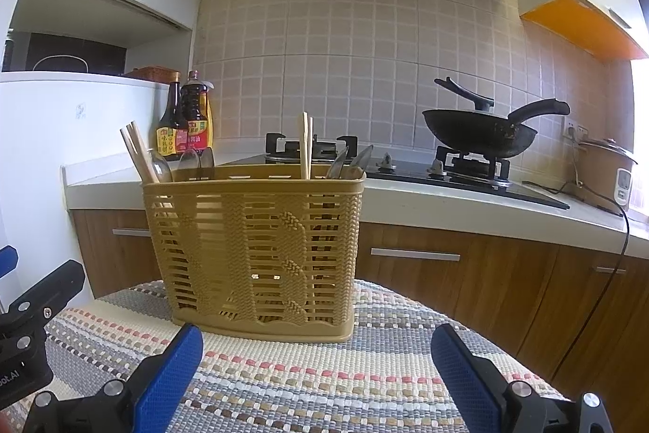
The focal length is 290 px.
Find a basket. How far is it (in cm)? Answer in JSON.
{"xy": [256, 248], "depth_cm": 21.8}
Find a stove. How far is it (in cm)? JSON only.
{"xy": [452, 170], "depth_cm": 63.2}
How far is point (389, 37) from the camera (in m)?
0.761
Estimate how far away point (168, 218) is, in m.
0.215
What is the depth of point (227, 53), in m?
0.824
